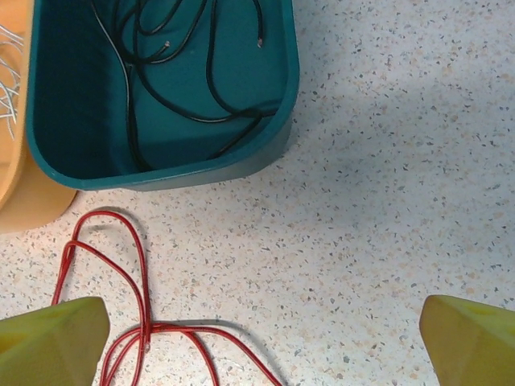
Q: From the gripper's fingertips, is the orange bin at x=33, y=200 farther than 0.1 meters away in a straight line? (yes/no)
A: yes
Q: Does the distance from the fingertips to the teal tray at x=76, y=92, in a straight line, come to at most 0.1 meters? (yes/no)
A: no
